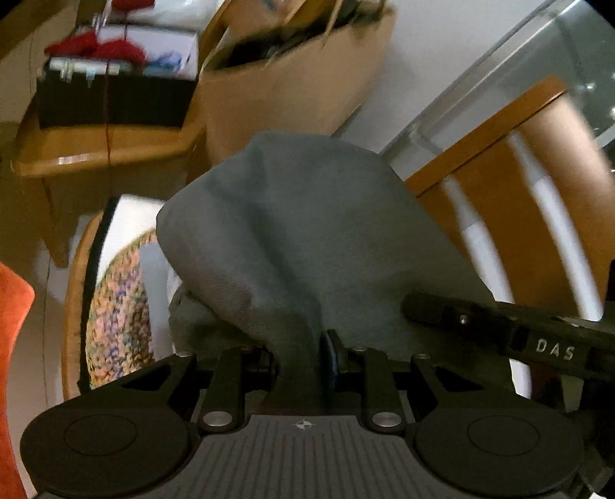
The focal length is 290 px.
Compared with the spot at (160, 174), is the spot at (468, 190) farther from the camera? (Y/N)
N

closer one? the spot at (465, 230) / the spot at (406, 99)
the spot at (465, 230)

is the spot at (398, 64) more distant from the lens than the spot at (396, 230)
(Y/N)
Y

